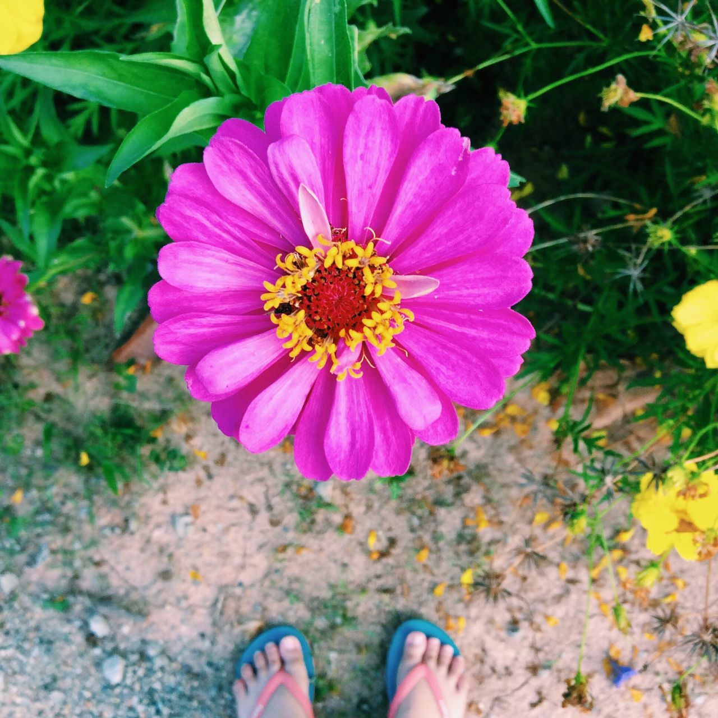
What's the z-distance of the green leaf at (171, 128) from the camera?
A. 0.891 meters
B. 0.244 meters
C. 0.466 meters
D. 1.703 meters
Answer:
B
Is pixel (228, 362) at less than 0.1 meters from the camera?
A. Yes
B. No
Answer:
B
